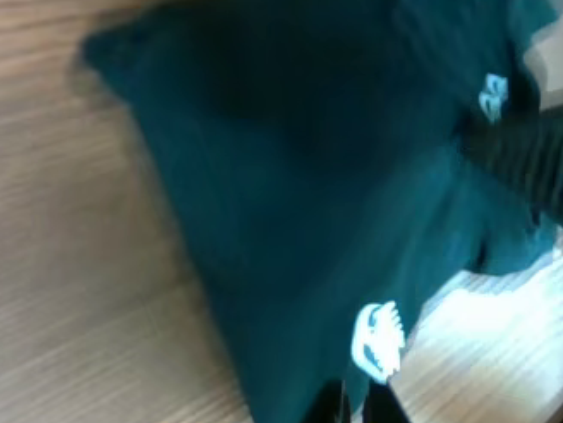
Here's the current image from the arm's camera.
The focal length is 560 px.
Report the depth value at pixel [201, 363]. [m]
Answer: About 0.208 m
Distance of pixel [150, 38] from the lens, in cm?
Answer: About 16.5 cm
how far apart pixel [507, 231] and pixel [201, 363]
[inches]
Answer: About 6.7 in
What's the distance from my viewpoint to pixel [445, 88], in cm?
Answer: About 22.3 cm
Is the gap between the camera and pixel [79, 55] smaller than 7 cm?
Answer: No
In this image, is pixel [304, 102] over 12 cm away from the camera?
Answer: Yes
